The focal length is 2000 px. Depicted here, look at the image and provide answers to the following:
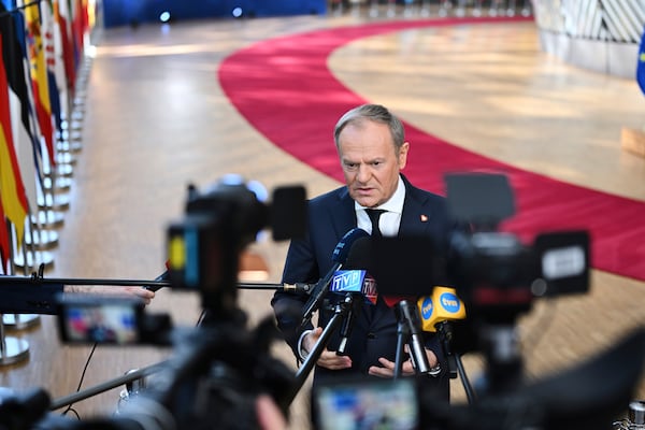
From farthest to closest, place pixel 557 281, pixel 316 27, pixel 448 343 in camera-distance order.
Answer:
pixel 316 27 > pixel 448 343 > pixel 557 281

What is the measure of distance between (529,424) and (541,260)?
231mm

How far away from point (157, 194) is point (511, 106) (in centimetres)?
838

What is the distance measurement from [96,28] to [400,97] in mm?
13499

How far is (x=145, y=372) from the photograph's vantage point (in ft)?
14.5

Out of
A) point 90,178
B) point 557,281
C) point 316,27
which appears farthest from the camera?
point 316,27

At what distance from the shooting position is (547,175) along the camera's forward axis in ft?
54.3

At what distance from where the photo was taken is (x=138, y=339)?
2.74 m

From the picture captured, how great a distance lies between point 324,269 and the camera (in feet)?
18.6

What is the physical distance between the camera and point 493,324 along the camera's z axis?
2423mm

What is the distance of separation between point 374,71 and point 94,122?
7.51 meters

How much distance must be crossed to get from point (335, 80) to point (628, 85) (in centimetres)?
394

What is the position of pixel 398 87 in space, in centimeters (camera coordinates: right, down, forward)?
(96, -162, 2548)

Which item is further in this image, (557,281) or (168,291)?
(168,291)

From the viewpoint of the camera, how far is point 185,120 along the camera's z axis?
21.6 metres

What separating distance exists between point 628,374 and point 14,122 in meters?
8.44

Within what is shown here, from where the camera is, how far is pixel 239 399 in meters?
2.46

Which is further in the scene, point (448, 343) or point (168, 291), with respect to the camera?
point (168, 291)

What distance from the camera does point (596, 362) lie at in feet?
7.83

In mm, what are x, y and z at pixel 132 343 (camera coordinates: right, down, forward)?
(-261, 177, 2753)

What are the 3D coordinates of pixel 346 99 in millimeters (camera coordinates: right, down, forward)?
(286, -1365, 23639)

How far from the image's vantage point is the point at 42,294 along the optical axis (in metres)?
5.22

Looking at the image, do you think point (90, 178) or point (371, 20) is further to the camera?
point (371, 20)
